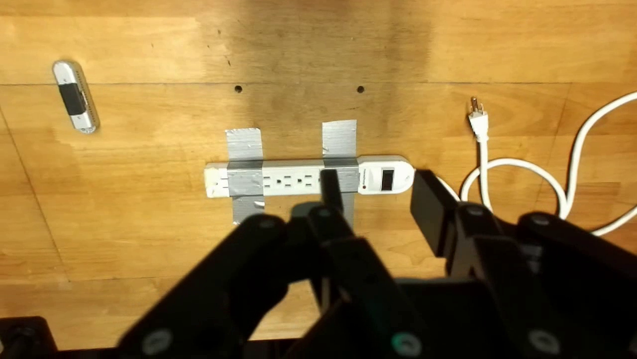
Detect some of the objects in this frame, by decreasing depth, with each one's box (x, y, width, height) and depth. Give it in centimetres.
1. gray duct tape strip: [232, 195, 33, 29], 54.7 cm
2. gray duct tape strip: [322, 120, 35, 38], 51.6 cm
3. gray duct tape strip: [225, 128, 38, 34], 51.3 cm
4. white power strip: [204, 156, 211, 42], 50.8 cm
5. gray duct tape strip: [323, 158, 37, 34], 50.7 cm
6. gray duct tape strip: [227, 161, 36, 35], 50.2 cm

